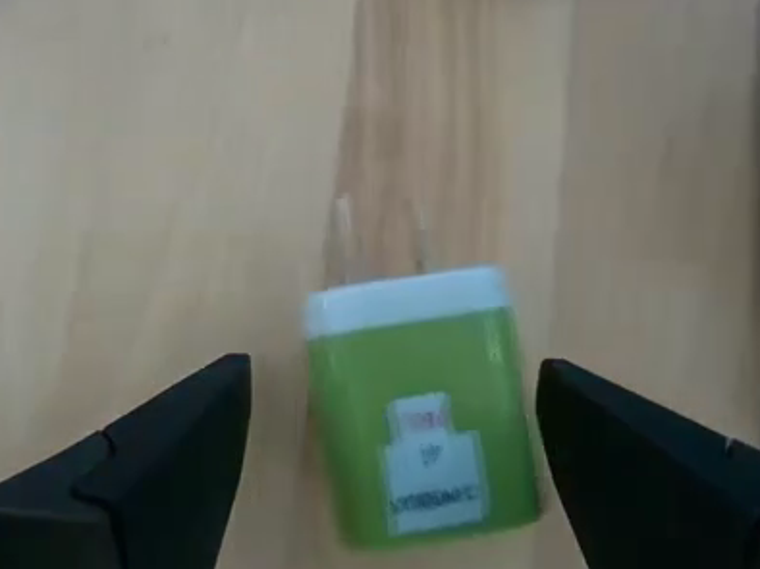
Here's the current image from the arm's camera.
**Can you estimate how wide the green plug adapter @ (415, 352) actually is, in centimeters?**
3.1 cm

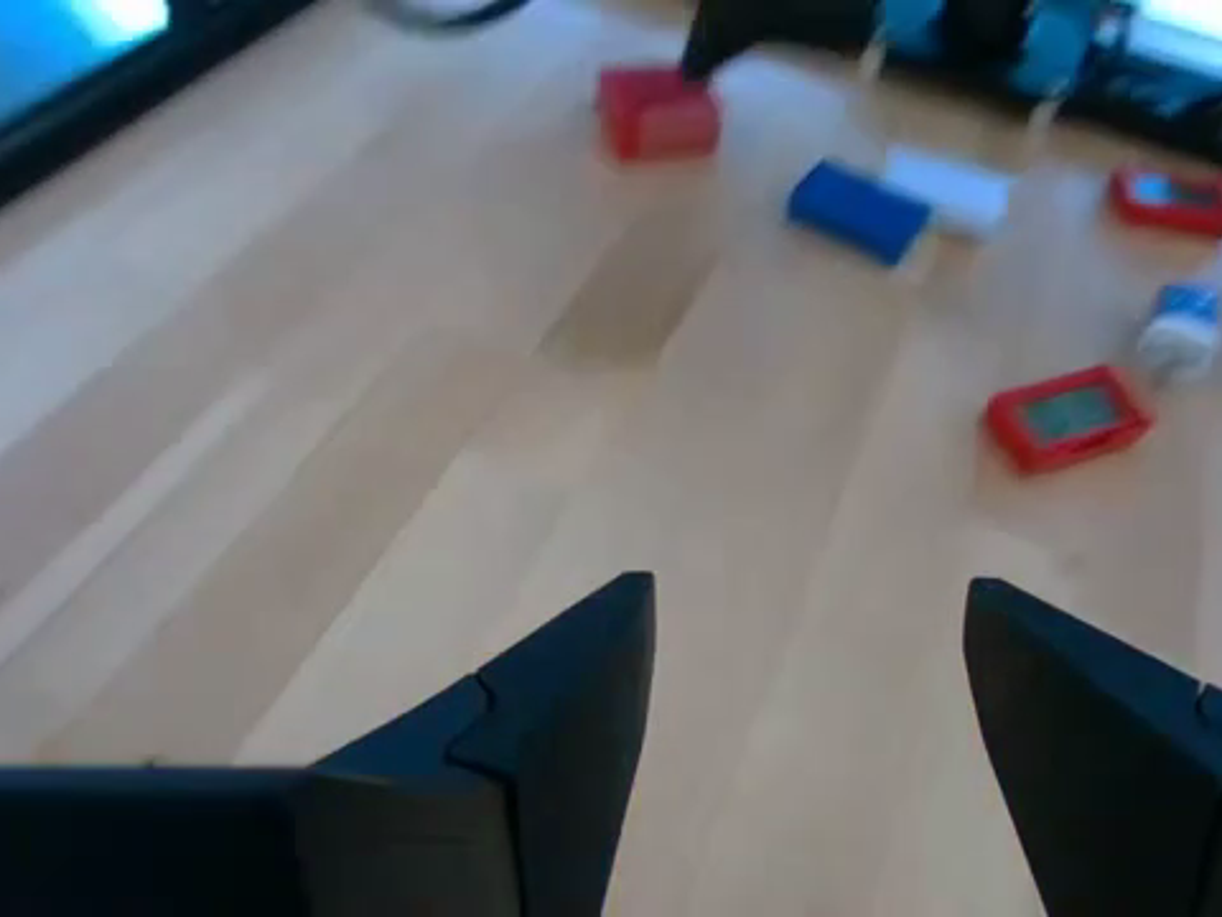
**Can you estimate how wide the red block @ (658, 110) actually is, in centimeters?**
5.9 cm

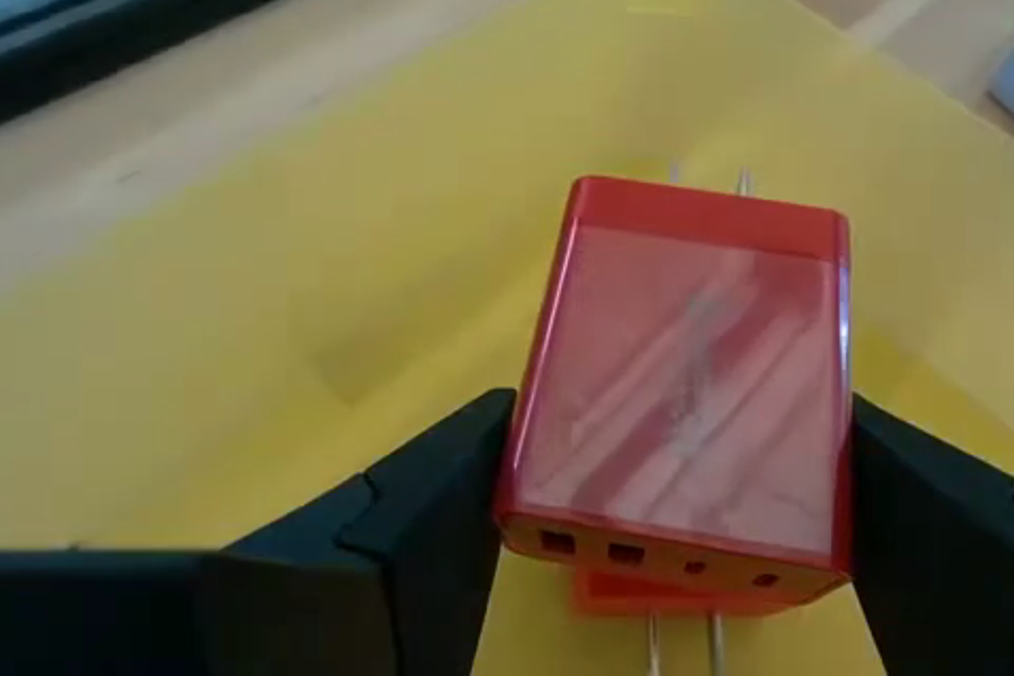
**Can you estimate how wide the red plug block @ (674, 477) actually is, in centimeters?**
4.2 cm

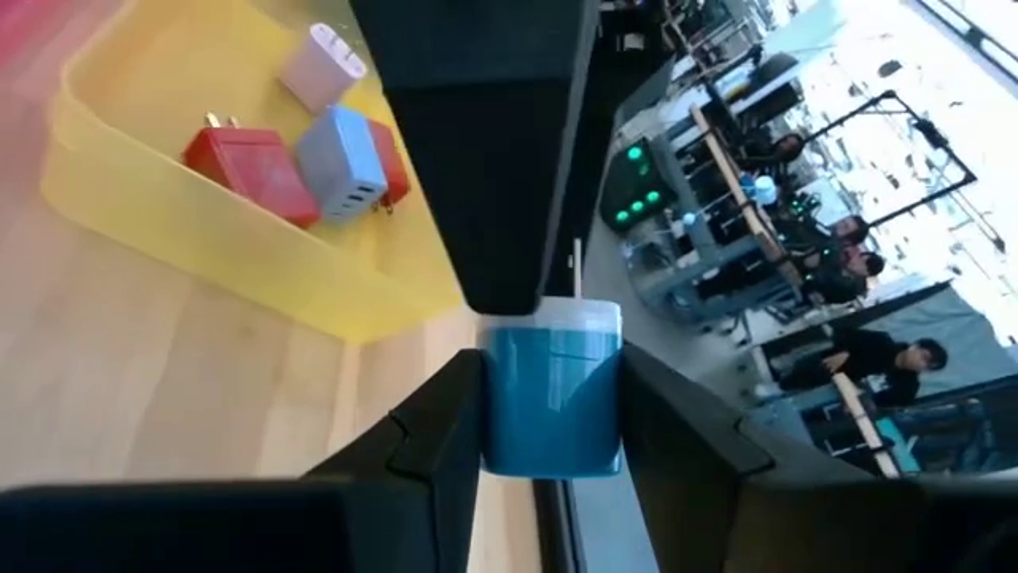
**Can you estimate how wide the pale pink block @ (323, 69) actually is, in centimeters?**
5.1 cm

